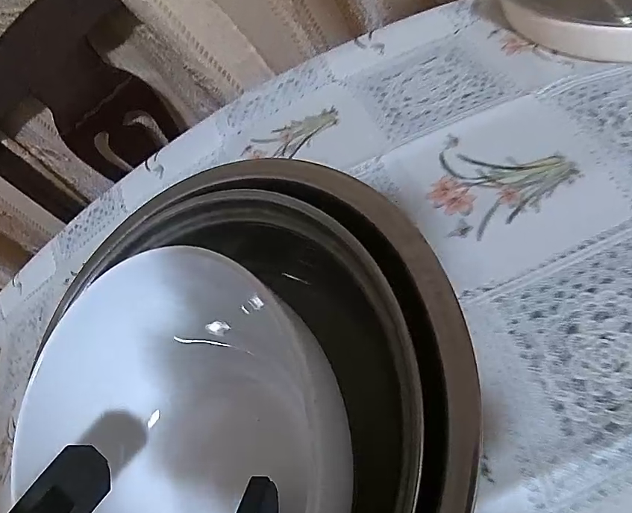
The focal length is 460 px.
Where along the depth axis is the metal rims at column 439, row 323, counting from the camera? Use metres. Round it.
=> Close to 0.09 m.
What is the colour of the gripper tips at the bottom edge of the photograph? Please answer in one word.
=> Black
please estimate depth for the bowl at column 185, row 383
Use metres. Round it.
=> Maybe 0.14 m.
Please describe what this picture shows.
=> The picture shows a glossy white dish nested inside round metal containers on a table with a floral, lace-patterned covering, with a dark wooden chair and a curtain behind it.
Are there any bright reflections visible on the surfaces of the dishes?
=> Yes, small bright highlights are visible on the glossy surface of the innermost dish.
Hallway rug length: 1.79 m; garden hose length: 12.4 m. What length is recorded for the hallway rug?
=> The recorded length of the hallway rug is 1.79 m.
